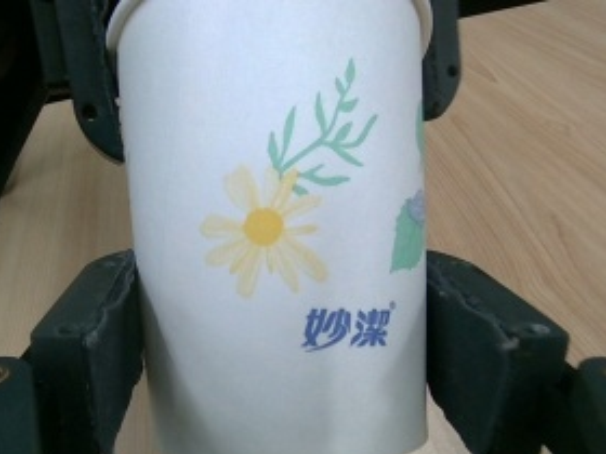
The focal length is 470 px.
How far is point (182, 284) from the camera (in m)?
0.080
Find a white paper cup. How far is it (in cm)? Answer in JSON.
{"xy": [271, 89], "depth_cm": 7.3}
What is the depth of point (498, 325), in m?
0.070
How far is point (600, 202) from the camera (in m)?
0.273
